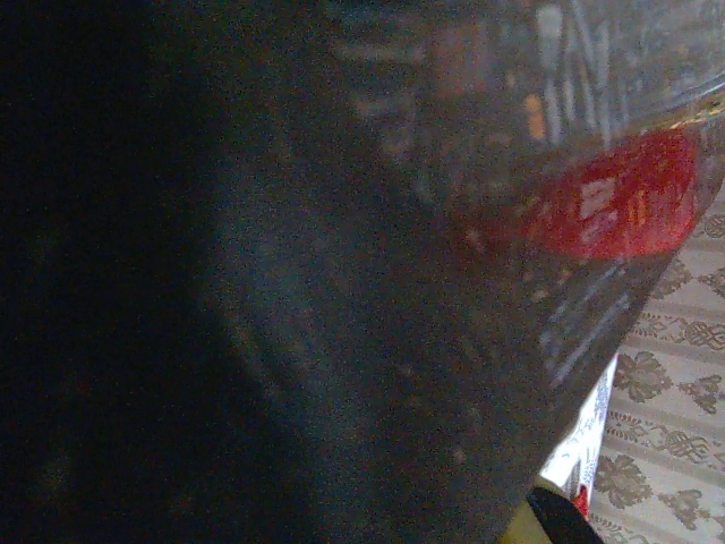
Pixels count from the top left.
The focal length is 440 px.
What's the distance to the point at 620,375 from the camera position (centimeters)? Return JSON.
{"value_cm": 59.8}
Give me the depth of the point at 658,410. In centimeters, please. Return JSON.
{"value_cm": 56.2}
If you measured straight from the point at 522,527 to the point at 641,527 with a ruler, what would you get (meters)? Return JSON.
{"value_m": 0.658}
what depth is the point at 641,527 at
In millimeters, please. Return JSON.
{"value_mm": 549}
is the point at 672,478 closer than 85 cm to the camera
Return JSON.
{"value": true}
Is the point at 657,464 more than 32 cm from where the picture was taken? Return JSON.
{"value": true}
